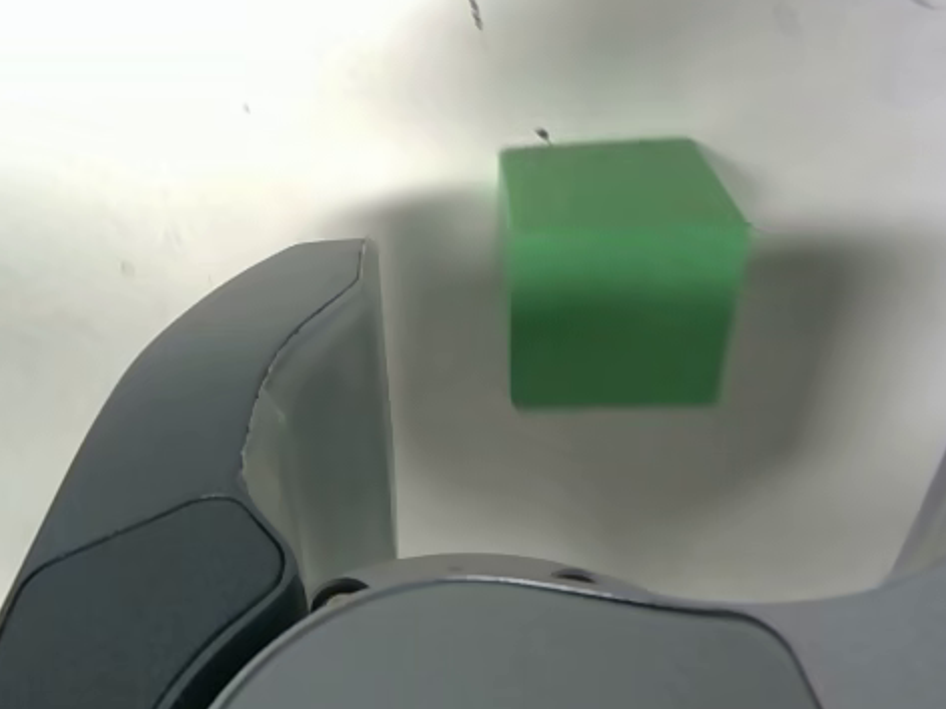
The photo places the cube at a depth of 5.3 in.
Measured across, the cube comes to 1.6 in.
